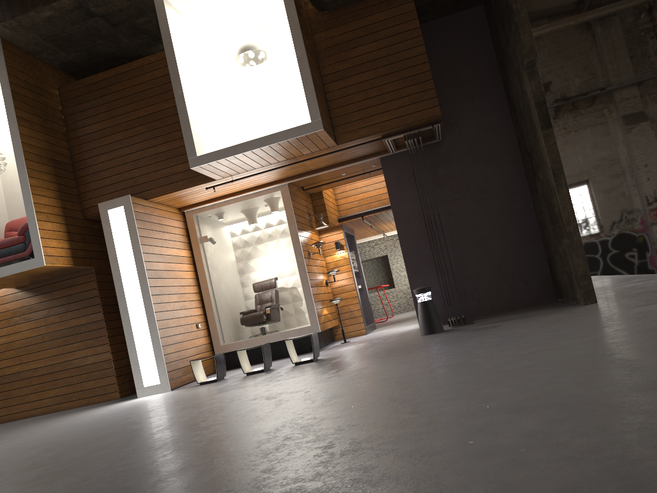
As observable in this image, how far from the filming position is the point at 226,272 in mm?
11389

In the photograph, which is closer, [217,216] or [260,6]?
[260,6]

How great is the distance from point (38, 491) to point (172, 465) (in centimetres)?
88

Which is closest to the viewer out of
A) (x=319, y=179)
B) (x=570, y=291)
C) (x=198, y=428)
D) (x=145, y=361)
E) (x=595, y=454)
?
(x=595, y=454)

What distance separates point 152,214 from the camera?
936 cm

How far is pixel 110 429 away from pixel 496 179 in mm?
6989

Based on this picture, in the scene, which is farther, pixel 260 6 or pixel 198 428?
pixel 260 6

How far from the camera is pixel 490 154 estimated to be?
9.47 meters

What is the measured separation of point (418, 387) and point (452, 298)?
571 centimetres

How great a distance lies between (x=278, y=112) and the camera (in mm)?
9611

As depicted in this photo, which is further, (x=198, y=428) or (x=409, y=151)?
(x=409, y=151)

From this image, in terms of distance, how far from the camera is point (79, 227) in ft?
30.6

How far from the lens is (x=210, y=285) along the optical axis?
10.5 meters

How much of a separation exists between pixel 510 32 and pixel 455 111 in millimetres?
1879

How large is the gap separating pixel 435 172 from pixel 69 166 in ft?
20.1

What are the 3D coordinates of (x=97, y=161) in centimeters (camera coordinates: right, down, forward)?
(-384, -189, 945)

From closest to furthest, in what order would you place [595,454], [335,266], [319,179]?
[595,454] → [319,179] → [335,266]

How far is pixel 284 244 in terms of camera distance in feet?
38.7

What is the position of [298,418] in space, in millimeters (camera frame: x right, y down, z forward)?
(-209, 989, 3906)

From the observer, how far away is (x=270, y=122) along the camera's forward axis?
9.64 metres

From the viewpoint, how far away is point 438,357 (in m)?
5.47

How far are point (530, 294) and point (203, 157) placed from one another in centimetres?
560

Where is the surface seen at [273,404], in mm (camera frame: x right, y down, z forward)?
(-472, 1103, 4830)
